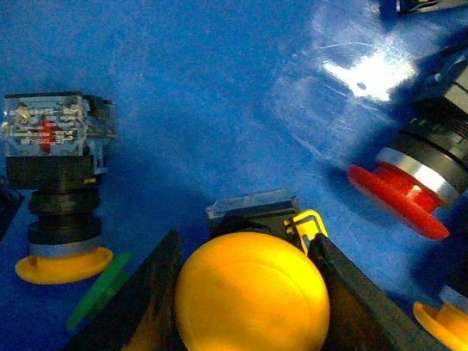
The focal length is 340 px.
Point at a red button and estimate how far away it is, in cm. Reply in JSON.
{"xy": [399, 200], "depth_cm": 11.0}
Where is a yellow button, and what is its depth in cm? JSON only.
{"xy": [250, 304], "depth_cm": 7.8}
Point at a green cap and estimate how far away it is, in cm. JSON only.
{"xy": [98, 292], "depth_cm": 14.4}
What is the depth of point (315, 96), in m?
0.144
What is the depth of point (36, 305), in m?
0.177
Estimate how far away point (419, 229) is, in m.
0.114
